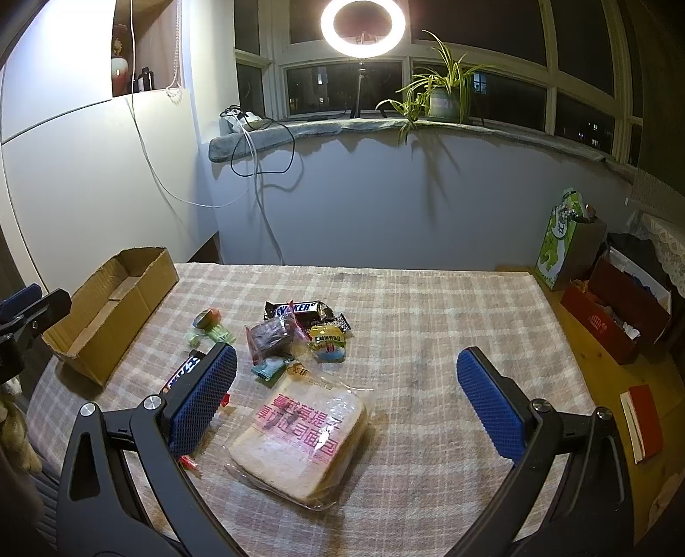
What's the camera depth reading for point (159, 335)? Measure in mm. Somewhere near 306 mm.
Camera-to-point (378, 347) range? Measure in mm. Maybe 286 mm.
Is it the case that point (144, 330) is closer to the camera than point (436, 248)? Yep
